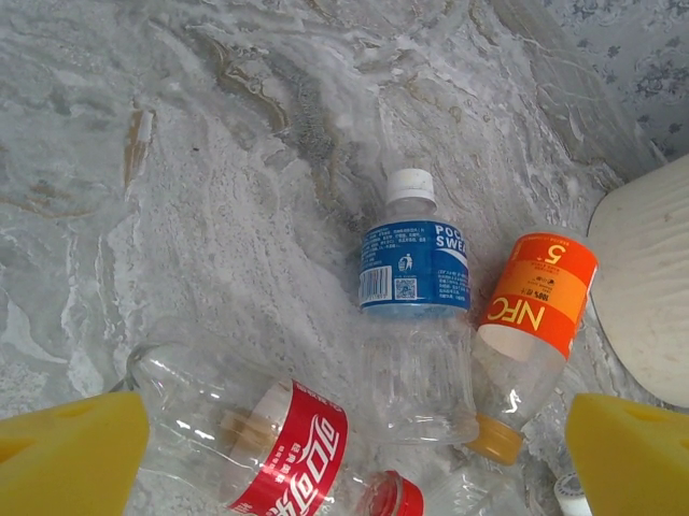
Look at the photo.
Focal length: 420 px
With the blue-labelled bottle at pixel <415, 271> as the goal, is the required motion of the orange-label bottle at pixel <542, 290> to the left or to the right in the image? Left
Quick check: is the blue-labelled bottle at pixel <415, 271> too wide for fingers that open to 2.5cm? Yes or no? Yes
